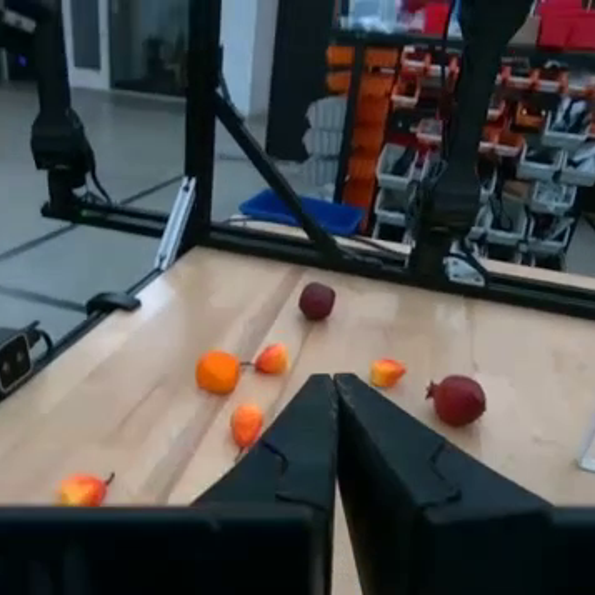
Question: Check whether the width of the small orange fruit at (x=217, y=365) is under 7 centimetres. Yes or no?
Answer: Yes

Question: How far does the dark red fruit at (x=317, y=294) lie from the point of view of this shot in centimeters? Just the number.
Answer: 66

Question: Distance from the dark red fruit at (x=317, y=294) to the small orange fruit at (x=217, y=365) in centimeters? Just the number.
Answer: 19

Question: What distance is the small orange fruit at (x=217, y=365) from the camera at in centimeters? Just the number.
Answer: 52

